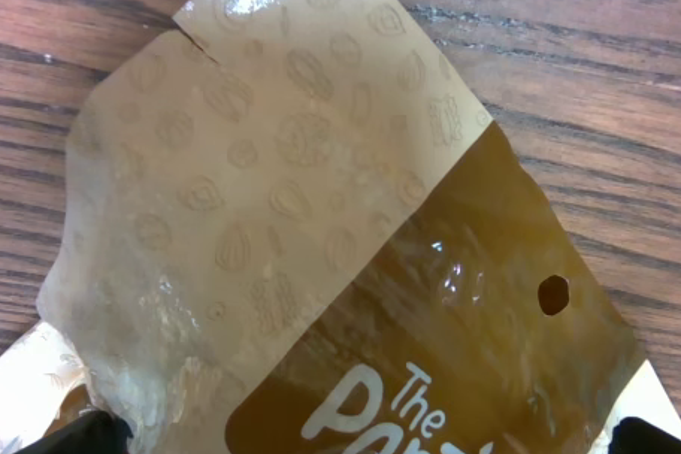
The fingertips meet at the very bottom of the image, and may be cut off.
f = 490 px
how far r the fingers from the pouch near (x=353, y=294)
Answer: approximately 38 millimeters
